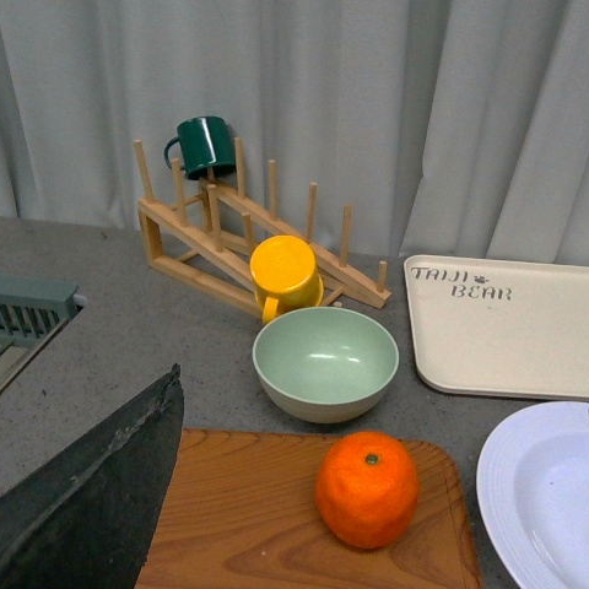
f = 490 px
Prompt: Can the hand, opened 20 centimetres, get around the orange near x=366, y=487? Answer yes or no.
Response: yes

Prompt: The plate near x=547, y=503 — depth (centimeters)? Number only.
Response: 39.6

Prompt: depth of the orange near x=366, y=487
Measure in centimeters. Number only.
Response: 32.1

